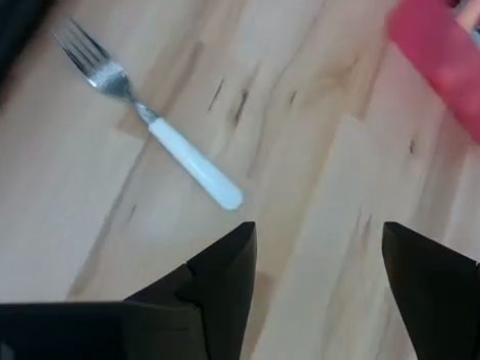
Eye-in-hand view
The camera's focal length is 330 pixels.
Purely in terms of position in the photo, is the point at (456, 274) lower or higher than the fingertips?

Lower.

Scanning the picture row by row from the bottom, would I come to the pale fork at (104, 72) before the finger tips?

No.

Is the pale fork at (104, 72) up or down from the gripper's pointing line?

Up.

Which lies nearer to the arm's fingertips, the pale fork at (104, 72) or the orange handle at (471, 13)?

The pale fork.

